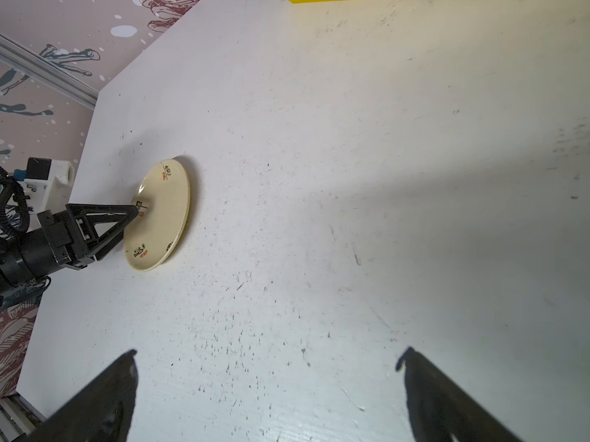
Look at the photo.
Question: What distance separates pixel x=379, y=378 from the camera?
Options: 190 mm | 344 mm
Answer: 190 mm

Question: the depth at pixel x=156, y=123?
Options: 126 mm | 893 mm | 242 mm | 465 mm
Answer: 465 mm

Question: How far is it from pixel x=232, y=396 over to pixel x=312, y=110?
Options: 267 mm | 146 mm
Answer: 267 mm

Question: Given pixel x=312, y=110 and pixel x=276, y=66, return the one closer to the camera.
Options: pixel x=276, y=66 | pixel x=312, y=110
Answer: pixel x=312, y=110

